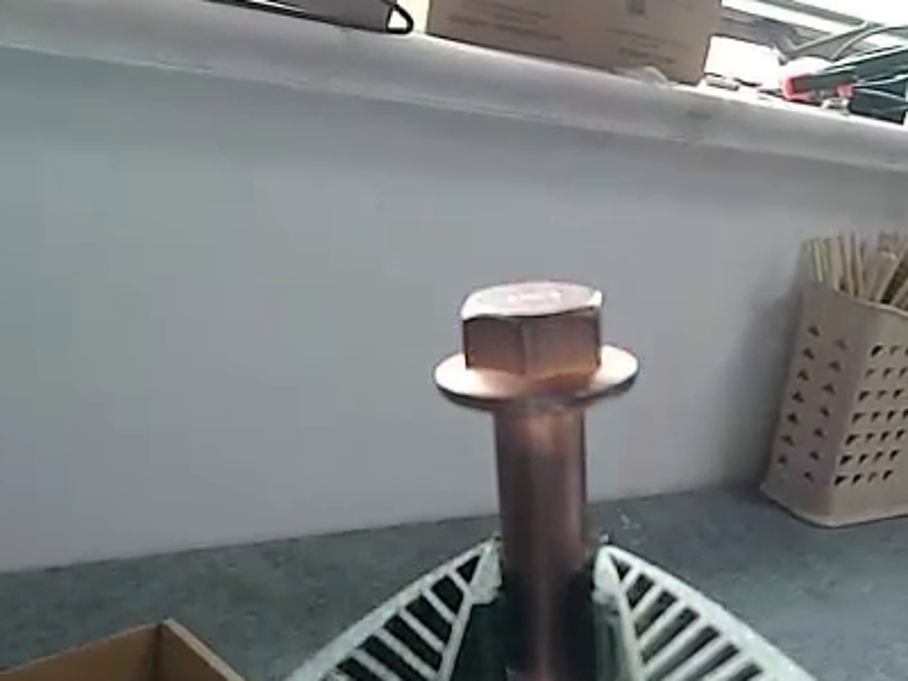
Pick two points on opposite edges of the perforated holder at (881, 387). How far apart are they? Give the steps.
Real size ≈ 15.8 cm
Edges: (858, 520), (901, 311)
Size in the image = √((901 - 858)² + (520 - 311)²) = 213 px
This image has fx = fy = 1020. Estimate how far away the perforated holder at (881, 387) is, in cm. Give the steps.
Distance from the camera = focal length × real size / size in the image = 1020 × 15.8 / 213 = 75.7 cm
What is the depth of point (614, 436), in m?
0.671
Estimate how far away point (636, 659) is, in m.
0.106
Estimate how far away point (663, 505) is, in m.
0.699
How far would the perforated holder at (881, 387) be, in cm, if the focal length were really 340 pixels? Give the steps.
Distance from the camera = focal length × real size / size in the image = 340 × 15.8 / 213 = 25.2 cm
